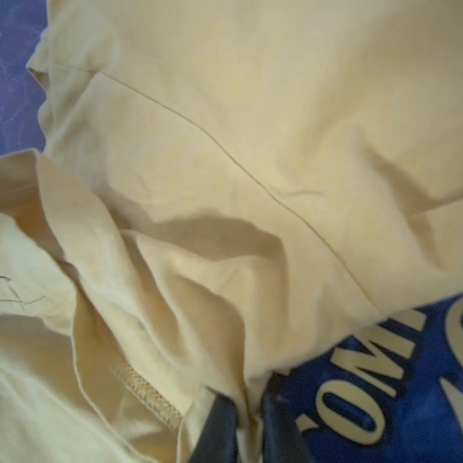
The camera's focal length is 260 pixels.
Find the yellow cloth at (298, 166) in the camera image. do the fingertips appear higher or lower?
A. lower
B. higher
A. lower
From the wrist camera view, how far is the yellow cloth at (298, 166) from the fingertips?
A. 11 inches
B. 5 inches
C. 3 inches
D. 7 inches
C. 3 inches
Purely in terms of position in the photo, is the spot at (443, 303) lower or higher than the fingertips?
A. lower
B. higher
B. higher
